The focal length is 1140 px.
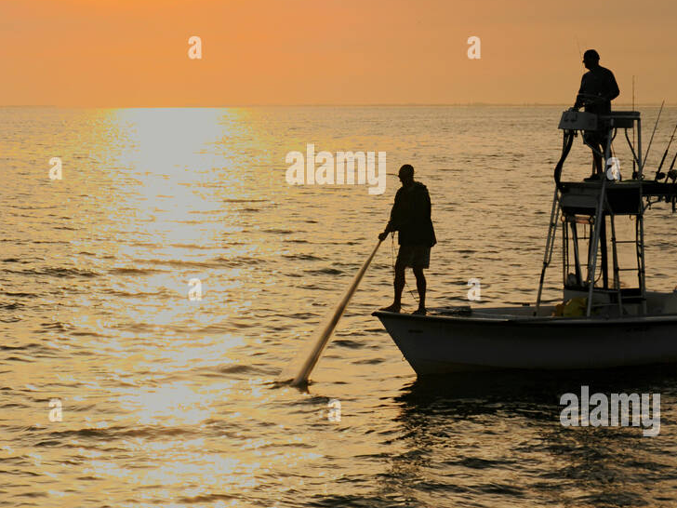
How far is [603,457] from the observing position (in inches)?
676

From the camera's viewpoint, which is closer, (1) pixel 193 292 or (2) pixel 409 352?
(2) pixel 409 352

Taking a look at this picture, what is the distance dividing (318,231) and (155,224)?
10.4 meters

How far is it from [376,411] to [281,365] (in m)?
4.49

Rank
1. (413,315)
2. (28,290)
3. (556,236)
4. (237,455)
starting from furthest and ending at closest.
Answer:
(556,236)
(28,290)
(413,315)
(237,455)

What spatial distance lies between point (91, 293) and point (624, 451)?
843 inches

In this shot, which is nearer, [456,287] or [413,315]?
[413,315]

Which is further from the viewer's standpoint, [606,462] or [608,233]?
[608,233]

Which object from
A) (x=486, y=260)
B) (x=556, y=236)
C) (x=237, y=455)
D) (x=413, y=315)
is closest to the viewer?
(x=237, y=455)

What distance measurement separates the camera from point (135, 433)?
17900mm

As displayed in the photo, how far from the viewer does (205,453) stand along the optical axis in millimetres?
16751

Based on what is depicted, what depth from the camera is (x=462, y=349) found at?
20.9 m

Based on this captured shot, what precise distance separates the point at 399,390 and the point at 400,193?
367cm

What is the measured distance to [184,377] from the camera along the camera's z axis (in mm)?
22358

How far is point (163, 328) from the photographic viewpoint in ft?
93.2

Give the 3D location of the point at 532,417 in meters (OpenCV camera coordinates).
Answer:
(3.29, 2.77, 19.42)

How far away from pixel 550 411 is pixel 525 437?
1.81 m

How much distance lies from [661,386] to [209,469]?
9.65 metres

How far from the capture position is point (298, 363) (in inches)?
902

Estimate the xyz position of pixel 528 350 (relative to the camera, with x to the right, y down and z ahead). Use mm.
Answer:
(3502, 1770, 21007)

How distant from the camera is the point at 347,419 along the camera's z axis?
62.5 feet

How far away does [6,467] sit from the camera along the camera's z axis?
15.9 meters

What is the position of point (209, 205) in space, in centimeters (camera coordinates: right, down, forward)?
(-880, -334, 7753)
